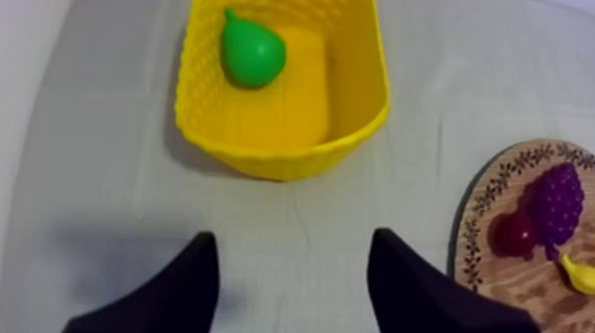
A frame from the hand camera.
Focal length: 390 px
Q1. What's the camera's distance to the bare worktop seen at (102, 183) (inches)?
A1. 16.6 inches

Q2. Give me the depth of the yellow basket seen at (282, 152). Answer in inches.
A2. 12.4 inches

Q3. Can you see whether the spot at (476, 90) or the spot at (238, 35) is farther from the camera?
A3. the spot at (476, 90)

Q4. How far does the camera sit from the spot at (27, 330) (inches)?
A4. 14.1 inches

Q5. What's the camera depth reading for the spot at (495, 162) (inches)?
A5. 16.9 inches

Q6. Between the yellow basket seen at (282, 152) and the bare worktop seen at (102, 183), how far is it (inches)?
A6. 9.7 inches

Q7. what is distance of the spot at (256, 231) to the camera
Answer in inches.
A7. 16.2 inches

